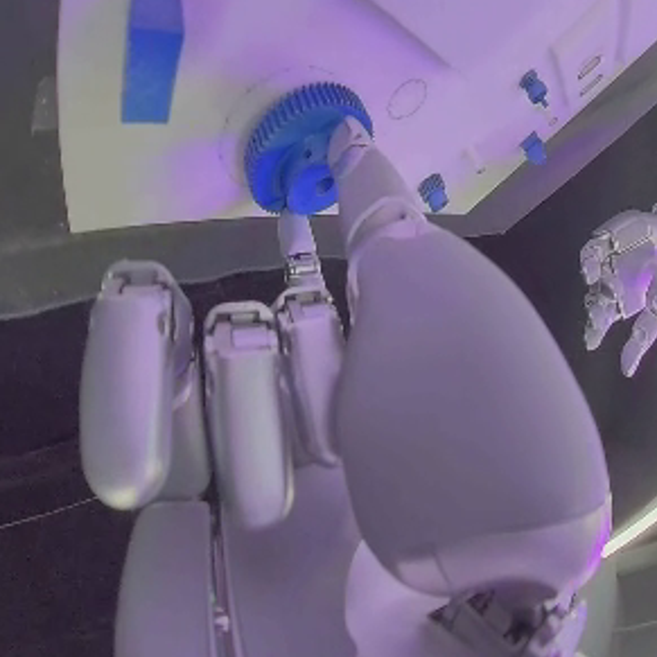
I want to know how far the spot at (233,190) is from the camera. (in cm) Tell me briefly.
Looking through the camera, the spot at (233,190) is about 14.2 cm away.
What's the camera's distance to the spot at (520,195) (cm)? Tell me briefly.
The spot at (520,195) has a depth from the camera of 41.5 cm.
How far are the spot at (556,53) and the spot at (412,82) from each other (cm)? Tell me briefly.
Taking depth into account, the spot at (556,53) and the spot at (412,82) are 10.9 cm apart.
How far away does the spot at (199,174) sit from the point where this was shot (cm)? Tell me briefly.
Seen from the camera, the spot at (199,174) lies at a depth of 12.2 cm.
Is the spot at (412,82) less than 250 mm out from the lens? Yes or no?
Yes
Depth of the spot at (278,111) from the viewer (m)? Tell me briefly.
Along the camera's viewing axis, the spot at (278,111) is 0.105 m out.
